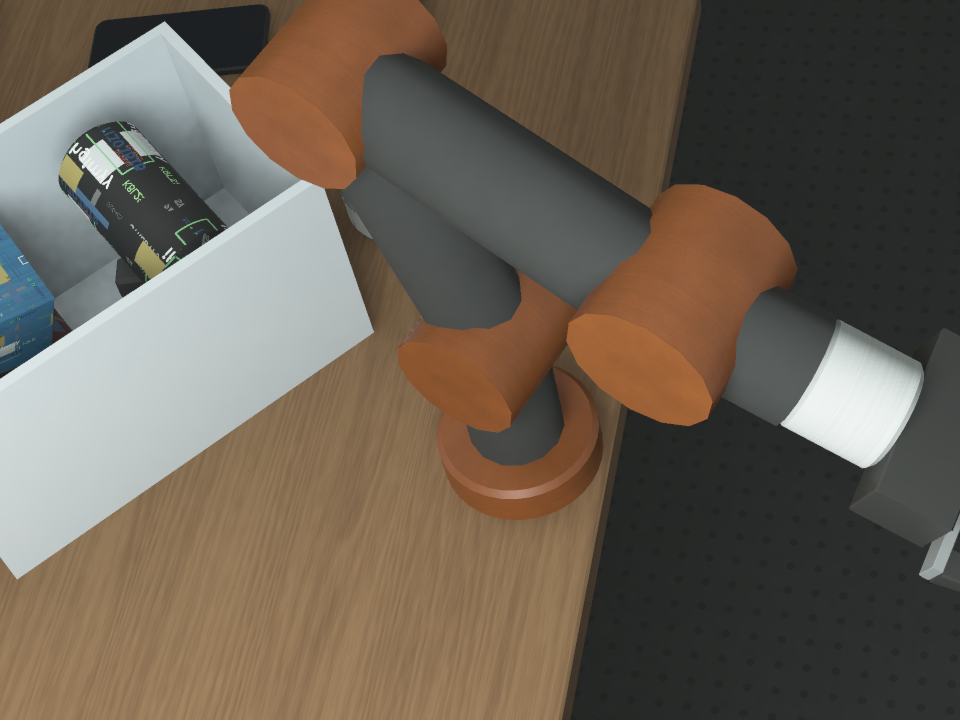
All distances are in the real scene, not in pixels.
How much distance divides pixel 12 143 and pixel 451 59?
36.9cm

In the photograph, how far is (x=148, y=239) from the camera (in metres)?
1.24

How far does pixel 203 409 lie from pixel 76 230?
0.19m

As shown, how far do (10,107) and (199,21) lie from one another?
0.555 ft

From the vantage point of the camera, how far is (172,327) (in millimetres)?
1217

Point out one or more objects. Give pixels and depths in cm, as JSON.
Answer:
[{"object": "jar", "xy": [136, 198], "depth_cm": 124.9}]

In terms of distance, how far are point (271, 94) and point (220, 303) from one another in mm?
271

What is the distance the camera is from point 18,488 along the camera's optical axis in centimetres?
122.3

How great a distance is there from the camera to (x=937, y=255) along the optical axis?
2090 millimetres

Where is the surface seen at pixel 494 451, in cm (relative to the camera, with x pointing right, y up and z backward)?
(0.9, -5.9, -121.9)

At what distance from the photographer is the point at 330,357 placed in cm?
134.0

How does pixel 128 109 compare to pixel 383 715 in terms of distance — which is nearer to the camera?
pixel 383 715

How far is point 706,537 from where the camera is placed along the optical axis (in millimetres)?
1934

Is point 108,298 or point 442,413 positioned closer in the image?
point 442,413

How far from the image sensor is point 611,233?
0.94 meters

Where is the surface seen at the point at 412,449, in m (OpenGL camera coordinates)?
(-0.046, -0.061, -1.290)

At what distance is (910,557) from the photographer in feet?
6.19

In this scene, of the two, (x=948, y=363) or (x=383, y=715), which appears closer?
(x=948, y=363)
